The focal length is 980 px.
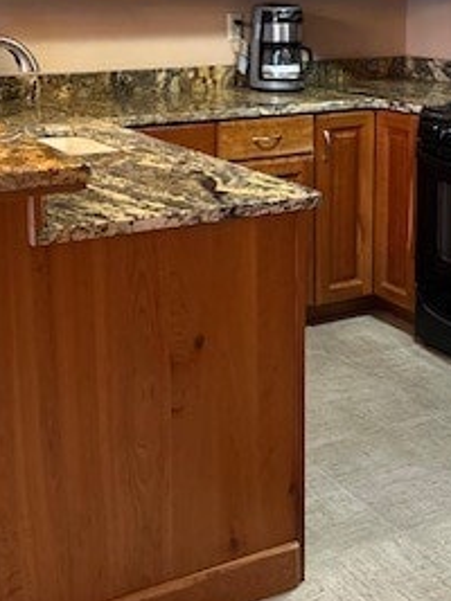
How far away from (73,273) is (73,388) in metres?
0.23

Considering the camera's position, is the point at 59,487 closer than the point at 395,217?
Yes

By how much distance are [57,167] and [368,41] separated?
302 centimetres

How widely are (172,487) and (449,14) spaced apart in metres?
2.84

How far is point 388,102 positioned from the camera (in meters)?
3.72

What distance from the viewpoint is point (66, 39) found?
371 cm

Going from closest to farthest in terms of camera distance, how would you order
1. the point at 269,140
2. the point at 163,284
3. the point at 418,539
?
1. the point at 163,284
2. the point at 418,539
3. the point at 269,140

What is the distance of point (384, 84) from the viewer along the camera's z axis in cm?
425

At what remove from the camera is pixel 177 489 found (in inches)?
83.7

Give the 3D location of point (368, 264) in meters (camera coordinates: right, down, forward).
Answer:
(0.58, -0.15, 3.96)

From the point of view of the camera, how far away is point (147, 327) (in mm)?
1992

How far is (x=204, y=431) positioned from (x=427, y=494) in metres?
0.87

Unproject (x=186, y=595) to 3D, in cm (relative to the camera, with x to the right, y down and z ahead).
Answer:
(-8, 61, 219)

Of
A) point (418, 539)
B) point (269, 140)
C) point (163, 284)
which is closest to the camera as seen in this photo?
point (163, 284)

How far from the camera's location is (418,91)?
3.99 meters

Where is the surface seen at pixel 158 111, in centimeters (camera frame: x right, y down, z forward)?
(-24, -69, 352)

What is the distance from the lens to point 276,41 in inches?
153

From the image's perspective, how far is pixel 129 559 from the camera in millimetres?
2118

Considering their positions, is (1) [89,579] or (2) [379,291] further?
(2) [379,291]

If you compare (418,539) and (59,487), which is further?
(418,539)

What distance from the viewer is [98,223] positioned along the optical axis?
1.84 m

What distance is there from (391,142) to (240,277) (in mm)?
1883

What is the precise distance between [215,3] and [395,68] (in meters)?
0.99
